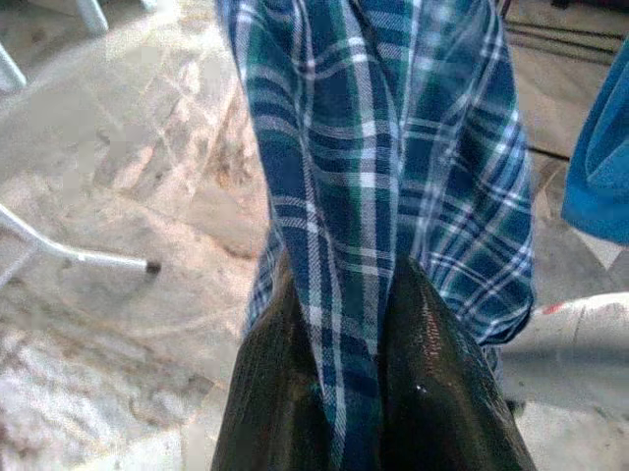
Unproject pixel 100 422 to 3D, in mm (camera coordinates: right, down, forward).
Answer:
(-418, 357, 755)

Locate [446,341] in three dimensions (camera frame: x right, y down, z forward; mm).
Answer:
(19, 16, 61)

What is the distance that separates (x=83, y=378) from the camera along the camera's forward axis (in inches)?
31.40

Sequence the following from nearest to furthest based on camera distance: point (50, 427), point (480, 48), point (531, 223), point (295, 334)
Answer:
point (295, 334), point (480, 48), point (531, 223), point (50, 427)

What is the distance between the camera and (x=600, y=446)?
30.40 inches

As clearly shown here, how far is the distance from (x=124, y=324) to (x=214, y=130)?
2.086 feet

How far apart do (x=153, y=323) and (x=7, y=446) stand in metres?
0.314

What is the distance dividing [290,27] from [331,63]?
0.011m

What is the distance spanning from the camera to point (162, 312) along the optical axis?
880 millimetres

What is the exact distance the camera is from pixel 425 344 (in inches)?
2.40

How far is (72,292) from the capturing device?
0.894 metres

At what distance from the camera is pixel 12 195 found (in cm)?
102.7

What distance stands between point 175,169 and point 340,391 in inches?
45.26

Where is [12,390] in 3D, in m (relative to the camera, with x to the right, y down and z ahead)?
(-0.603, 0.304, 0.778)

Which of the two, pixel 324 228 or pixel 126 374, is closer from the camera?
pixel 324 228

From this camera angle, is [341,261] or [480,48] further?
[480,48]

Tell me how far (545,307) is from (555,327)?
3.0 centimetres

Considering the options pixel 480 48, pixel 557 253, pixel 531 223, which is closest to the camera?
pixel 480 48

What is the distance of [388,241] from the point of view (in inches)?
2.78

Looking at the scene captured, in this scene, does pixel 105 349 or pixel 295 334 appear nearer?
pixel 295 334

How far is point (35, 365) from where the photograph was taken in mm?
807

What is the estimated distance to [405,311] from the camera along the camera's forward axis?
0.067 meters

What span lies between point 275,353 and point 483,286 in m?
0.094
